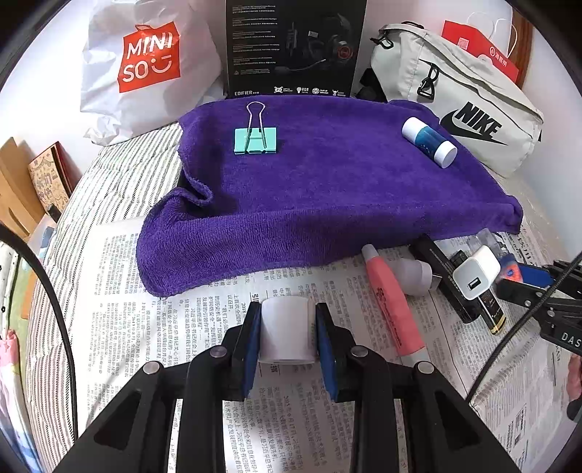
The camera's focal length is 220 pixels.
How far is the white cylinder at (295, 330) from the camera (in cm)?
10.4
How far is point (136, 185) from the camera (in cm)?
18.7
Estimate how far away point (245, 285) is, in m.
0.135
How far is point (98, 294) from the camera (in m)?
0.120
